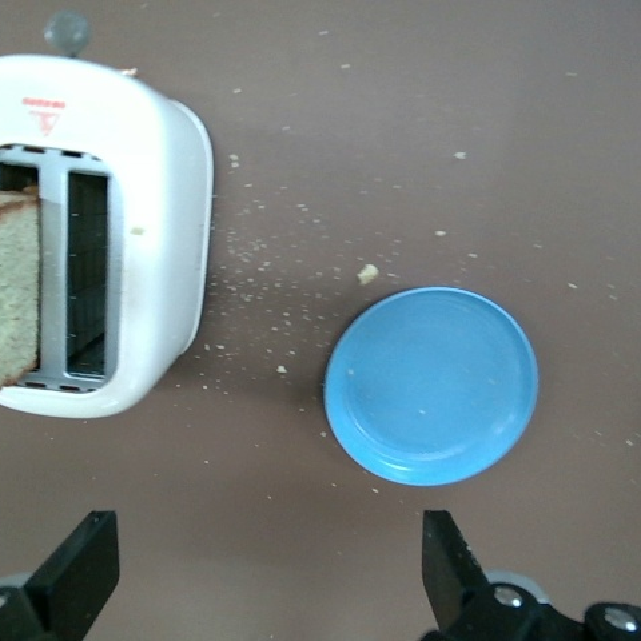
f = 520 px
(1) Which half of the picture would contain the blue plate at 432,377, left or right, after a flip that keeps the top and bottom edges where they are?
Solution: Left
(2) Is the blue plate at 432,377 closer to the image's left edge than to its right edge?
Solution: No
